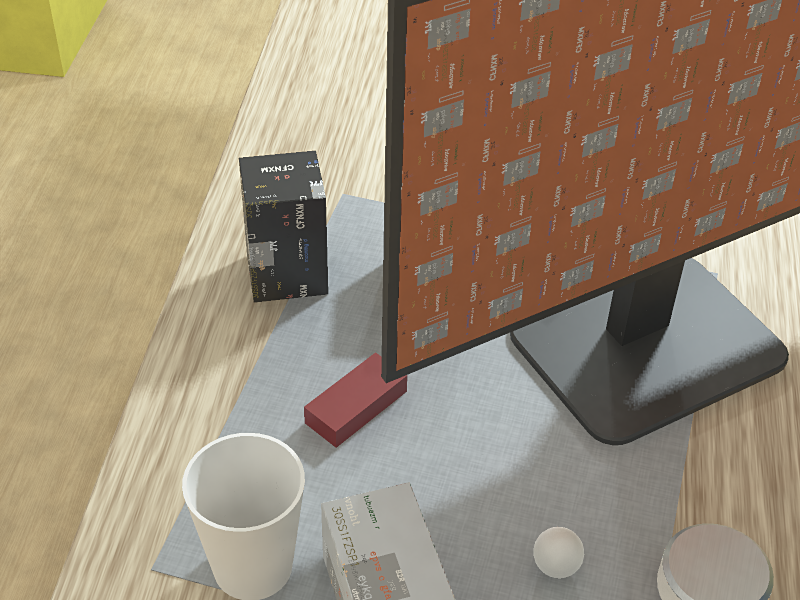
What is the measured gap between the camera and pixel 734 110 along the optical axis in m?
1.01

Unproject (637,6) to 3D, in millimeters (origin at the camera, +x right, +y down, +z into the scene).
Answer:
(163, -201, 874)

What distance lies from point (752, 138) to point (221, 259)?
523 millimetres

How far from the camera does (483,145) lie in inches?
34.89

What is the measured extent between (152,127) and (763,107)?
1.58m

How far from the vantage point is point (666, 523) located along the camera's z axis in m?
1.05

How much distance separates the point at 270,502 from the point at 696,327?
44.7 cm

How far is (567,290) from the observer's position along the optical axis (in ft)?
3.46

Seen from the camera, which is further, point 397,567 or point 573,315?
point 573,315

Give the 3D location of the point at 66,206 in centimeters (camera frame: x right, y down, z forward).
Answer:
(-58.7, -16.5, 224.2)

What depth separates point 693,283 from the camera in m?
1.24

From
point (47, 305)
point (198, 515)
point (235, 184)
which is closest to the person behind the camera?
point (198, 515)

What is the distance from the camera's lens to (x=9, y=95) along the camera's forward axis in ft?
8.09

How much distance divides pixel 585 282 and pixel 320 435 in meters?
0.26

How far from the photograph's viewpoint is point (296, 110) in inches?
56.61

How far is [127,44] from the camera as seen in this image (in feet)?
8.52

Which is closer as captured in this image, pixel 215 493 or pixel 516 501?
pixel 215 493
